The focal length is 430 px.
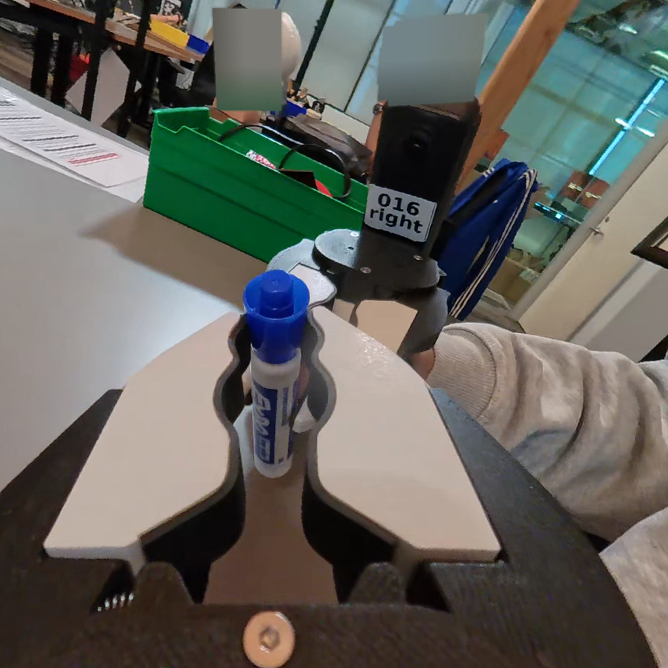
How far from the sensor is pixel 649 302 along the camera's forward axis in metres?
2.727

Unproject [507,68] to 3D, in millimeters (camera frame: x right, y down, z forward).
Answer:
(903, -1431, 2533)

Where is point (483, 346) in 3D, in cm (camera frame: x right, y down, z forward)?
(10.8, 1.0, 34.5)

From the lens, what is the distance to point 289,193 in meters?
0.469

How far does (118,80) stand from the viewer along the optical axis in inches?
108.25

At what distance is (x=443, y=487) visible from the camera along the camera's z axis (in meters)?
0.075

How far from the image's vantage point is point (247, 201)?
0.475 m

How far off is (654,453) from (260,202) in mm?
406

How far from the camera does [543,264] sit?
14.432 ft

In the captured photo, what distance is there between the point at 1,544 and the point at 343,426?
59 millimetres

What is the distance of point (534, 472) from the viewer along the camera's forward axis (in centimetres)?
36.2

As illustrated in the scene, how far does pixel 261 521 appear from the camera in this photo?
0.725ft

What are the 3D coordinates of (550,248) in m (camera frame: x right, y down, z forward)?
(2.031, -0.813, 4.543)

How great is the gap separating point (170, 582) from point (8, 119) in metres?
0.677

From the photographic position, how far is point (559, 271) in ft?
12.726

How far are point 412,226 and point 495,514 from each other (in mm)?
210
